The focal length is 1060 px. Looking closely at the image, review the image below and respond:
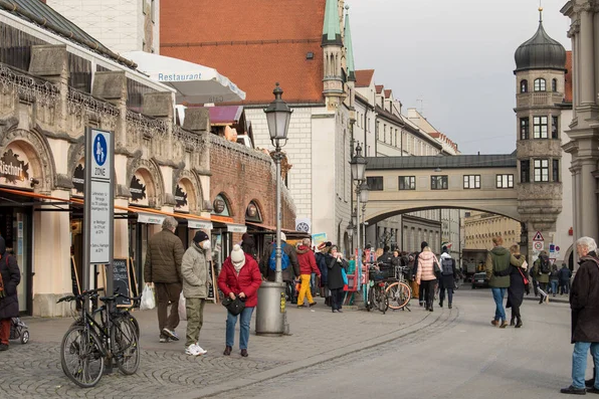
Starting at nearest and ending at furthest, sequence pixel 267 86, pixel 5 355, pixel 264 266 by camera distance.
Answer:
pixel 5 355, pixel 264 266, pixel 267 86

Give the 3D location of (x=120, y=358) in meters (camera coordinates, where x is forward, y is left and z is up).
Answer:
(12.60, 2.14, -1.89)

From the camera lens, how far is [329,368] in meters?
14.6

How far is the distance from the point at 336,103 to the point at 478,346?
51.6 meters

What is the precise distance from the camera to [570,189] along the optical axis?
79.3 metres

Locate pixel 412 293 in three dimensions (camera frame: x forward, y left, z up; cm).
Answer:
(3675, -393, -328)

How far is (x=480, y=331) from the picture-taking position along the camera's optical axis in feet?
71.1

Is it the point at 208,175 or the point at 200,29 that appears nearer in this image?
the point at 208,175

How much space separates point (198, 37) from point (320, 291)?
3978 cm

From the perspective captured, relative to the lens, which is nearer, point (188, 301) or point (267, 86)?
point (188, 301)

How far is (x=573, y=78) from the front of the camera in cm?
5438

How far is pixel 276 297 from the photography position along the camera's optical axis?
60.4 ft

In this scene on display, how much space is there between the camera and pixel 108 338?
1227cm

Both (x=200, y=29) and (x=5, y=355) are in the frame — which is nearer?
(x=5, y=355)

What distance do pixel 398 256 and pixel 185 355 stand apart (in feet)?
72.9

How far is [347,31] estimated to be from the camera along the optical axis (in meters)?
77.6

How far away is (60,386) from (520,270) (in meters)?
12.7

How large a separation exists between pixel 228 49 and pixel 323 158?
10698 millimetres

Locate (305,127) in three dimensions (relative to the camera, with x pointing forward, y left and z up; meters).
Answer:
(69.38, -0.36, 4.75)

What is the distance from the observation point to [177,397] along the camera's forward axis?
1130cm

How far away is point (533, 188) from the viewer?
7881 centimetres

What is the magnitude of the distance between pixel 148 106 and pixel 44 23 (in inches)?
187

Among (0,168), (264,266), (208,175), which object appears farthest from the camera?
(208,175)
